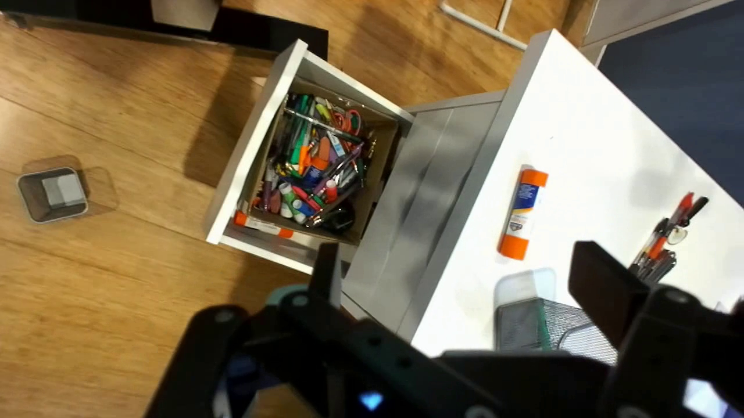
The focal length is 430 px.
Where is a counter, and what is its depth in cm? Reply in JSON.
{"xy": [604, 169], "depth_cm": 57.3}
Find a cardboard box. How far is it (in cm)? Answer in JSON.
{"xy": [376, 175], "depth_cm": 79.2}
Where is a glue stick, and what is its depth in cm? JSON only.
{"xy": [523, 214], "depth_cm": 50.0}
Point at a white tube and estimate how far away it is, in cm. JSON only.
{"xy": [264, 226], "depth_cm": 71.3}
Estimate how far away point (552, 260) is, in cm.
55.3
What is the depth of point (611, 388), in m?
0.07
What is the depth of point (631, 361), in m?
0.08
